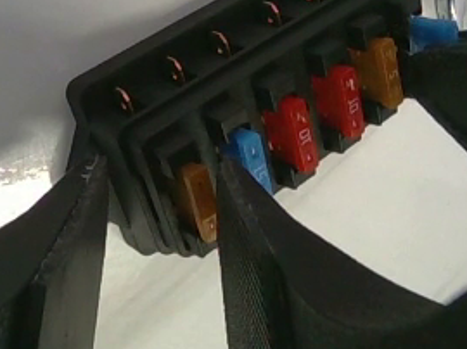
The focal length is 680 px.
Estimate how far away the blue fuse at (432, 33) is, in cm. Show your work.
Actual span ≈ 1.1 cm
Edge pixels: (410, 33), (457, 33)
Span in the image = 457 − 410 = 47 px
Distance = focal length × actual span / span in the image = 680 × 1.1 / 47 = 15.9 cm
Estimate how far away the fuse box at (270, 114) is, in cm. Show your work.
Actual span ≈ 5.0 cm
Edge pixels: (209, 5), (307, 180)
Span in the image = √((307 − 209)² + (180 − 5)²) = 201 px
Distance = focal length × actual span / span in the image = 680 × 5.0 / 201 = 16.9 cm
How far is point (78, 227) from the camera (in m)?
0.11
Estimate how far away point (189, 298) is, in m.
0.20
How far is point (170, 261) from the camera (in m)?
0.20
